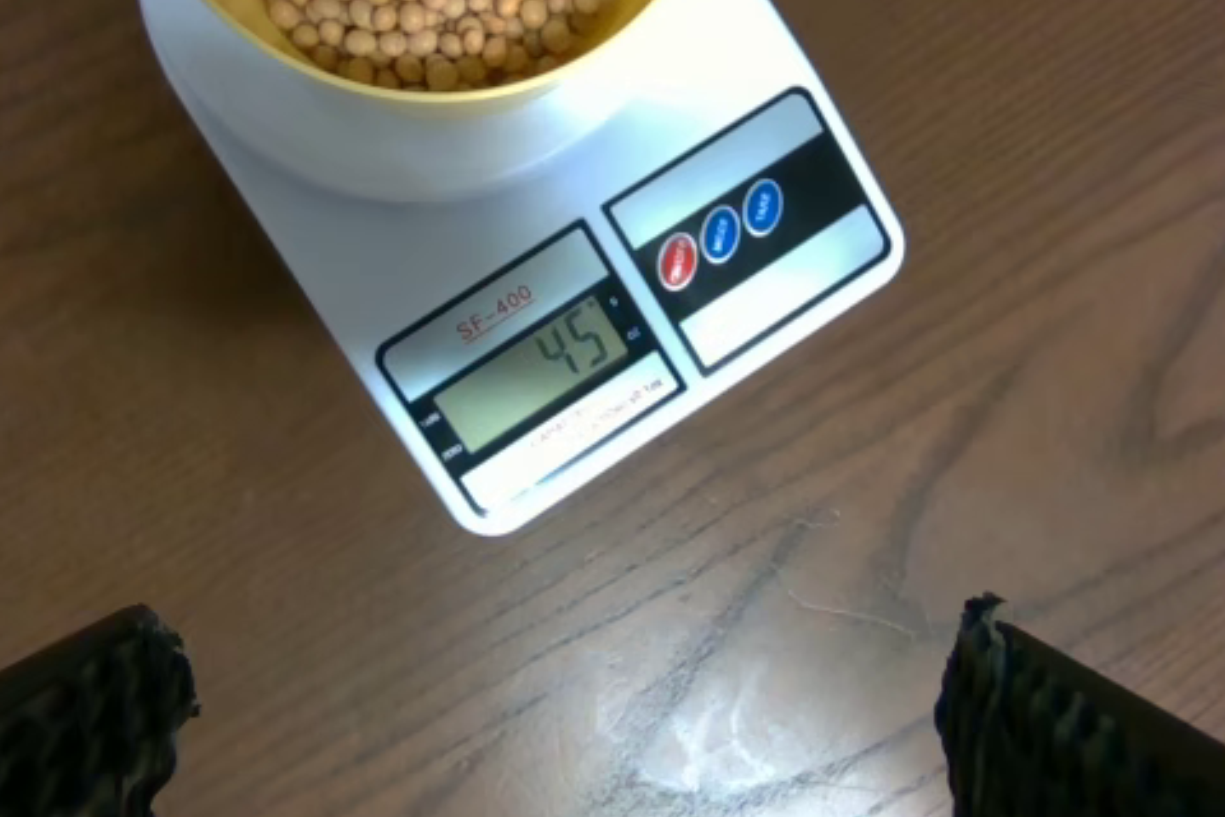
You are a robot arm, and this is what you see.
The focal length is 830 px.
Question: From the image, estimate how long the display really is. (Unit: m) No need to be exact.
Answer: about 0.05 m

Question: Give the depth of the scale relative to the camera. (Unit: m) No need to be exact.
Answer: about 0.22 m

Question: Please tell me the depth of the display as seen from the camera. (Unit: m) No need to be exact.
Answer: about 0.23 m

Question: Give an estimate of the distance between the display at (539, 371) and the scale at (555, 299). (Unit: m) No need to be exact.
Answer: about 0.02 m

